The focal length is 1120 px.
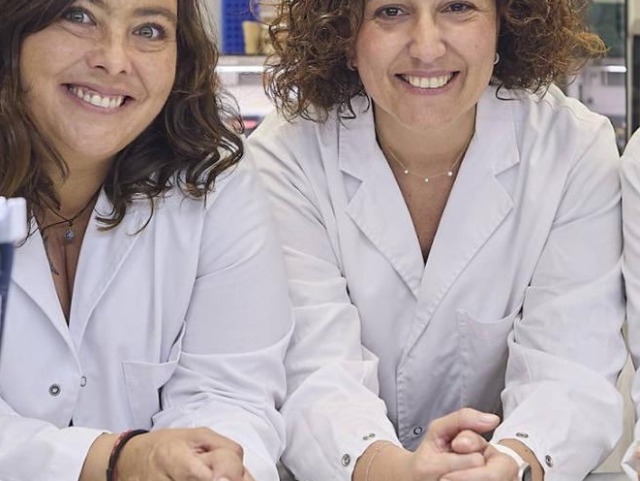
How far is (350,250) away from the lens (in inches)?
70.8

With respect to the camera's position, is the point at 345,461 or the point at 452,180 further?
the point at 452,180

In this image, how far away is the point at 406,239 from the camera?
5.91 feet

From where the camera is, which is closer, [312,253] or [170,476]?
[170,476]

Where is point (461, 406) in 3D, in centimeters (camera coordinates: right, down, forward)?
(23, 28, 185)

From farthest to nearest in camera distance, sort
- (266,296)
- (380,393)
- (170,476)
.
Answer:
1. (380,393)
2. (266,296)
3. (170,476)

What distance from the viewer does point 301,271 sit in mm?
1749

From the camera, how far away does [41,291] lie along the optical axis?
1479 mm

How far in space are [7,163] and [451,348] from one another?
0.75 metres

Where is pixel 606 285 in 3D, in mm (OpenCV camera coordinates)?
(439, 69, 1698)

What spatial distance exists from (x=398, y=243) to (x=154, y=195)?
0.43m

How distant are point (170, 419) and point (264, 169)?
0.50 metres

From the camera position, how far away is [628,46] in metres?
3.11

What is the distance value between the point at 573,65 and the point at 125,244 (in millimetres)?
907

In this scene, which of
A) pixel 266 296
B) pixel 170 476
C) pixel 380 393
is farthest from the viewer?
pixel 380 393

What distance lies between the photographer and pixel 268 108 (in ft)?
12.6

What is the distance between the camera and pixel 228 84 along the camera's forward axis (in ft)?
12.6

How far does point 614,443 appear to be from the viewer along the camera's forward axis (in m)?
1.55

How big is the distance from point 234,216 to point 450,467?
50 centimetres

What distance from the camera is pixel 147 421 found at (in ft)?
5.17

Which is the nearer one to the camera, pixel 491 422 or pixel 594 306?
pixel 491 422

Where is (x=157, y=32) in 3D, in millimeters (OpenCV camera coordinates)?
(-221, -283, 1539)

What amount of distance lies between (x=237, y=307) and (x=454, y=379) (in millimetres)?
466
